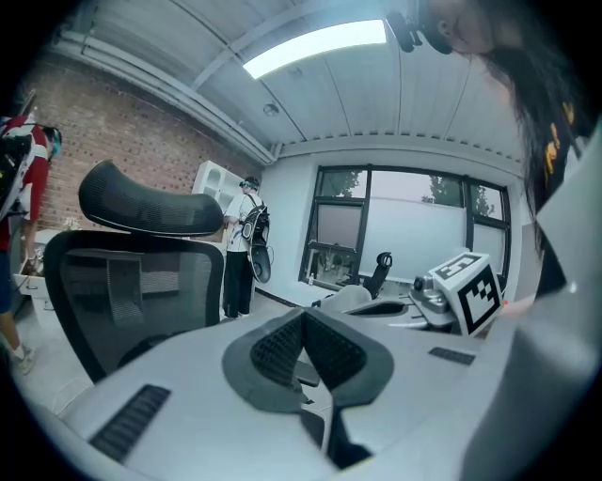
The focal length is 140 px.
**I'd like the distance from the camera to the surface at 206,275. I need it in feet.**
1.4 feet

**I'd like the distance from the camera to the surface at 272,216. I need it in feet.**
8.1 feet

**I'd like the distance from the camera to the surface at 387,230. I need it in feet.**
6.3 feet

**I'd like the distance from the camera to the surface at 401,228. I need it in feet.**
6.0 feet

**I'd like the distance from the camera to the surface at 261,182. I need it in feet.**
8.7 feet

